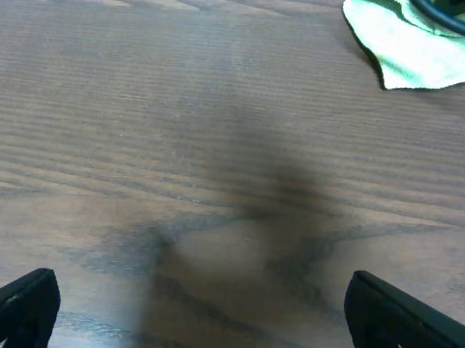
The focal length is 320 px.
Starting from the current fingertip position, how should the arm move in the gripper frame to reach the cloth @ (x=430, y=58)? Report lengths in inches. Answer in a sentence. -> The three-part move needed to put the fingertips on the cloth @ (x=430, y=58) is 7.2 in to the right, 1.8 in up and 7.5 in forward.
